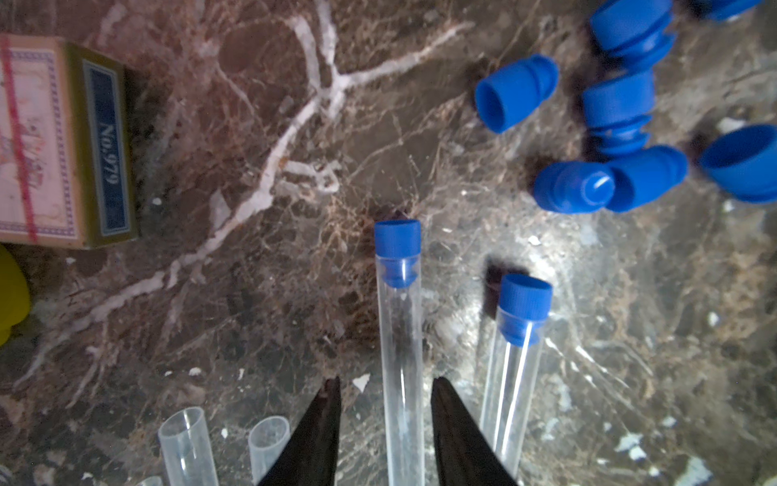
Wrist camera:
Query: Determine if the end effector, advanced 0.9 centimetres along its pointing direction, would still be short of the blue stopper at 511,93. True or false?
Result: true
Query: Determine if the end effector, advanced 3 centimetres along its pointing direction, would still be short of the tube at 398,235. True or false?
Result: false
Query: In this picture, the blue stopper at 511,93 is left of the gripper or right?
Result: Going by the photo, right.
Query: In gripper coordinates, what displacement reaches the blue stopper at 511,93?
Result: You'd move 3.6 centimetres to the right, 8.7 centimetres up and 2.2 centimetres forward.
